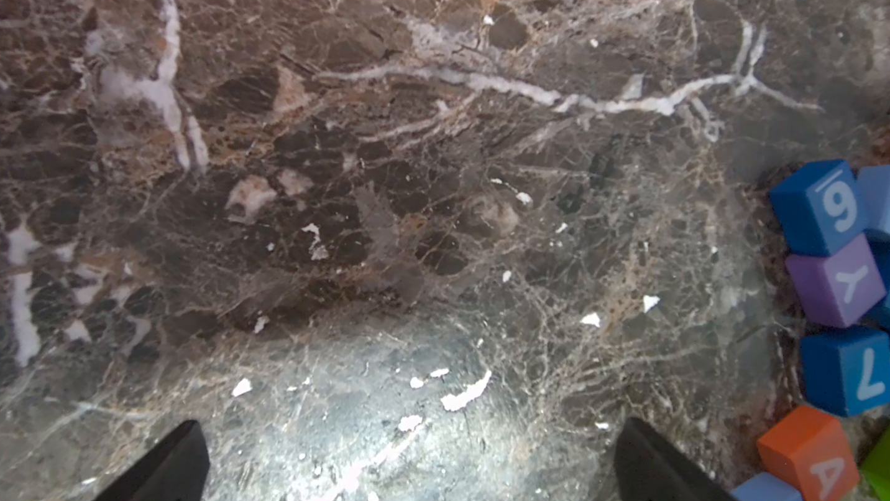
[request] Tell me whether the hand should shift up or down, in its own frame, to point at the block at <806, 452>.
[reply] Down.
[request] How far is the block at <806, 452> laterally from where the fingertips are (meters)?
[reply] Right 0.164 m.
